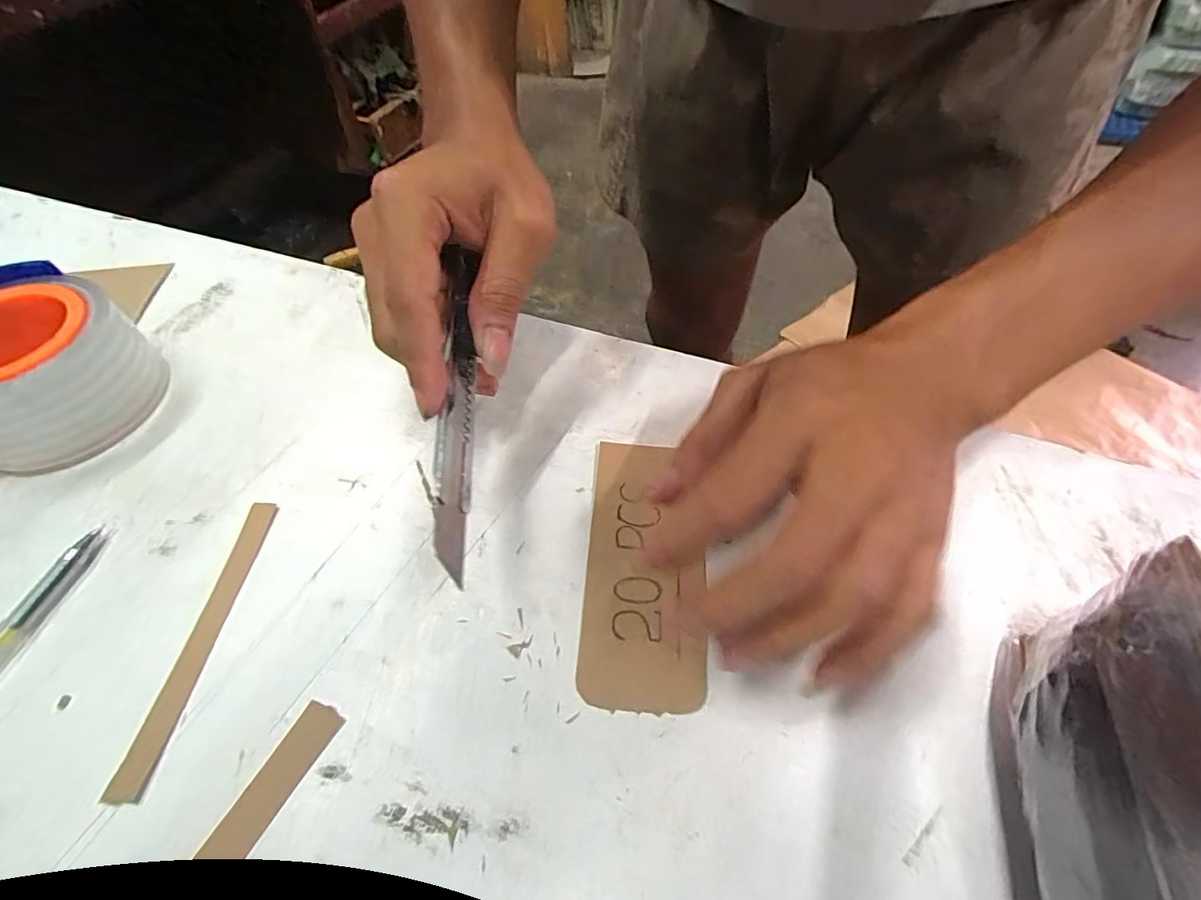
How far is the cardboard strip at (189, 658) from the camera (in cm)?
22.1
